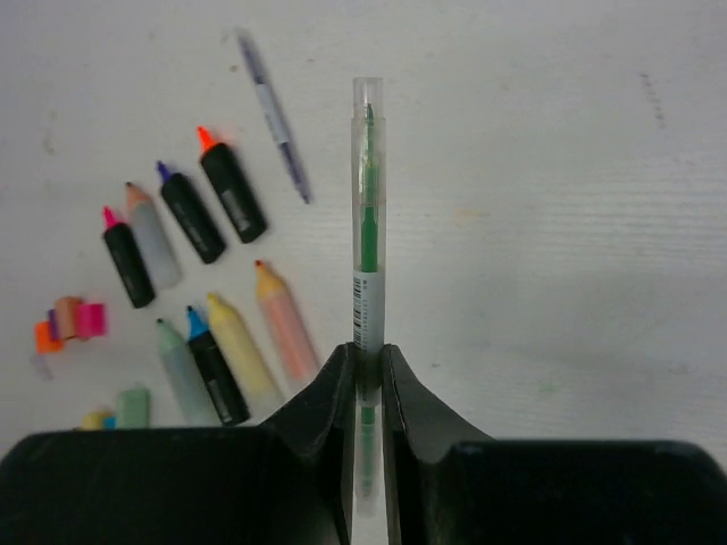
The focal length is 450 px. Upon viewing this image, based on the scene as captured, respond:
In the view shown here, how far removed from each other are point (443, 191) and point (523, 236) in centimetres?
5.2

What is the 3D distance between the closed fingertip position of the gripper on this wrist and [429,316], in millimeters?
118

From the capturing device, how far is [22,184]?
0.488 meters

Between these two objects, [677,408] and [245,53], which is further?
[245,53]

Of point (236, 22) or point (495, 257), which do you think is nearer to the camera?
point (495, 257)

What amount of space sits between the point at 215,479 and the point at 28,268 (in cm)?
58.2

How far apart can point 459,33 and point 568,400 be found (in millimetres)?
208

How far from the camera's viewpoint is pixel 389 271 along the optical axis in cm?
27.4

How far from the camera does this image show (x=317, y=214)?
0.980ft

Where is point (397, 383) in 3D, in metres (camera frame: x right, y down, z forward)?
(0.006, 0.024, 0.105)

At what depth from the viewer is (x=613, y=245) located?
215mm

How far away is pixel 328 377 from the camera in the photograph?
10.9 centimetres

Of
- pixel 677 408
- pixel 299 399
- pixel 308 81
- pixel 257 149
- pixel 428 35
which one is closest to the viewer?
pixel 299 399

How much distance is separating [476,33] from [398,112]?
0.198 ft

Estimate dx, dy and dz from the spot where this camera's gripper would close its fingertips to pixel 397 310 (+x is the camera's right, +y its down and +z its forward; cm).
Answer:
(1.6, 0.1, 12.2)

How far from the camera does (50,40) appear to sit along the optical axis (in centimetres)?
45.7

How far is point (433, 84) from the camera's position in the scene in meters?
0.258

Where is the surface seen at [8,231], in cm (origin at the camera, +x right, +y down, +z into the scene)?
(-41.6, -5.5, 50.4)

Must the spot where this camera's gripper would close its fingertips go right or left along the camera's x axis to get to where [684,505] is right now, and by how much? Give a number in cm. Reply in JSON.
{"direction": "right", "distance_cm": 2.3}

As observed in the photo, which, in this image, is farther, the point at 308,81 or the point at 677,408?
the point at 308,81

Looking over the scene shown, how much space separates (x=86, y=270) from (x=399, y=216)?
1.102 feet

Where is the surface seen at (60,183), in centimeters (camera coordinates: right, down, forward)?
(-31.8, -9.8, 45.1)

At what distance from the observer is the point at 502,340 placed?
242 millimetres

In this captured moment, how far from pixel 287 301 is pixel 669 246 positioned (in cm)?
22.1

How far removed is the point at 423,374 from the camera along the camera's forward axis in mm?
264

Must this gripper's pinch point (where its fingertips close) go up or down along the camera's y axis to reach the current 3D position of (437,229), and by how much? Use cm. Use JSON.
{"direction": "up", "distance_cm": 4.7}

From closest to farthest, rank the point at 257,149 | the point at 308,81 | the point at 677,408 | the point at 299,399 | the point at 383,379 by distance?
the point at 299,399 → the point at 383,379 → the point at 677,408 → the point at 308,81 → the point at 257,149
